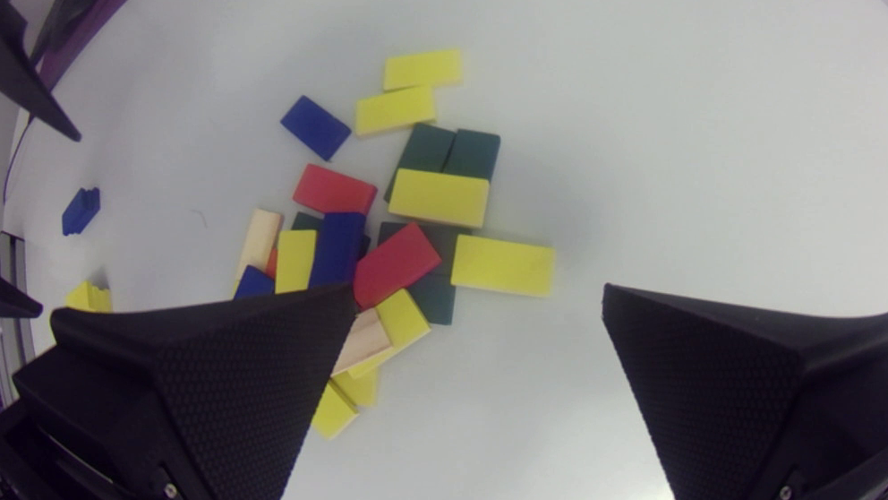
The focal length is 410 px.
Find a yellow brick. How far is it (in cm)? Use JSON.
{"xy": [505, 266], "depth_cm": 16.8}
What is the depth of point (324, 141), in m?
0.20
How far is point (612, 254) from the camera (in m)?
0.17
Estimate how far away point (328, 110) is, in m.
0.21
